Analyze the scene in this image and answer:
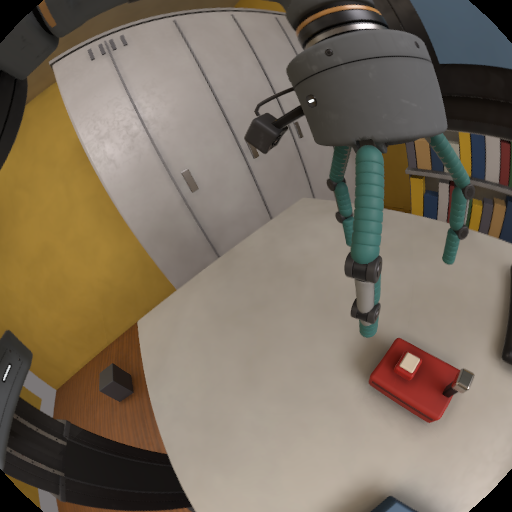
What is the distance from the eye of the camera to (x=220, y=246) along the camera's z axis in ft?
3.580

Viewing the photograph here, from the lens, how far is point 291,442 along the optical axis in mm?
233

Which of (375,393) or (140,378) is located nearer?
(375,393)

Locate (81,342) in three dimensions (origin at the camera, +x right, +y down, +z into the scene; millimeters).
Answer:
(-2185, 1083, 1667)

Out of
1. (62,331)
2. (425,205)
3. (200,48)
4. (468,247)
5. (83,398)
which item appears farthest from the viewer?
(62,331)

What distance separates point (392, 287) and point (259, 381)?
14.39 inches

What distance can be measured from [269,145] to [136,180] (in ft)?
2.856

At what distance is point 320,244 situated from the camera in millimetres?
635

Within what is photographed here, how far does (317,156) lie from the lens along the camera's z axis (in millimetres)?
1284

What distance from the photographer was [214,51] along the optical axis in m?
0.684

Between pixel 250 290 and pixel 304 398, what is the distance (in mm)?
357

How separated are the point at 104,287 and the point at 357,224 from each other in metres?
2.419

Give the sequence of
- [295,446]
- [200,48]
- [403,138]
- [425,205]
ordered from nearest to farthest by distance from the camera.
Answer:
[403,138]
[295,446]
[200,48]
[425,205]

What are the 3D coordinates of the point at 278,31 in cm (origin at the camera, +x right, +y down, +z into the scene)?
(16.3, -162.2, 77.9)

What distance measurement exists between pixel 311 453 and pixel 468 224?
64.97 inches

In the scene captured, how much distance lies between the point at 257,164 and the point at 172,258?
2.282ft

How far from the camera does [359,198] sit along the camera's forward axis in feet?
0.286

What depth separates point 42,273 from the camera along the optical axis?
1272mm

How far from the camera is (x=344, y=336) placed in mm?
362

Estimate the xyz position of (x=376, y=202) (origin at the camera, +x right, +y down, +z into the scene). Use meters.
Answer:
(0.058, -0.026, 0.082)

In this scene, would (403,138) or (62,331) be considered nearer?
(403,138)

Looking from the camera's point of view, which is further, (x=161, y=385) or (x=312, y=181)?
(x=312, y=181)

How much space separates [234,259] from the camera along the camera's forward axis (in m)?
0.778
